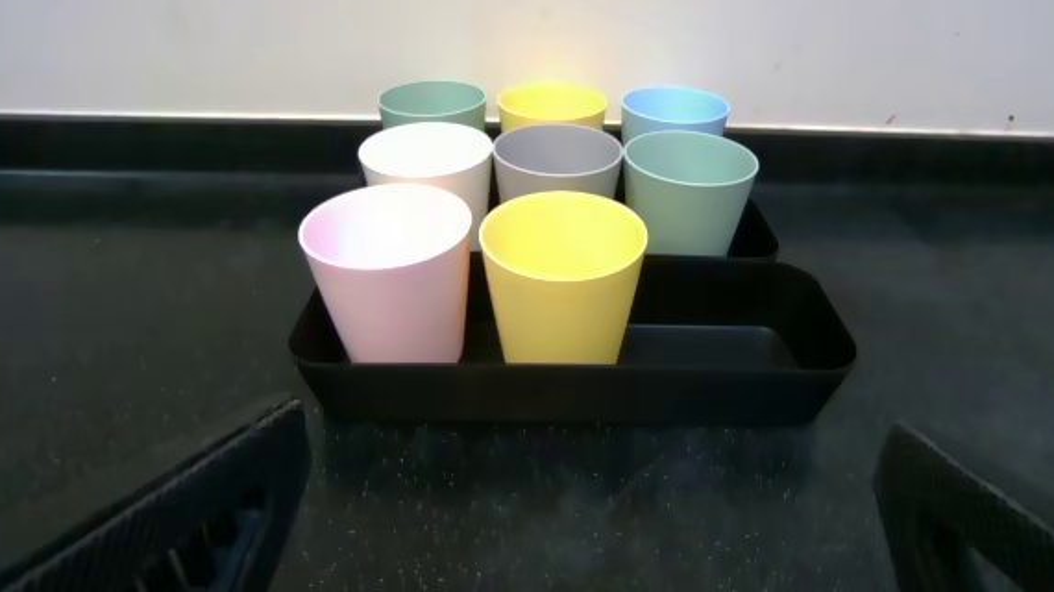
The estimated width of the pink cup located at (385, 272) is 2.6 in.
The depth at the pink cup located at (385, 272) is 9.5 in.
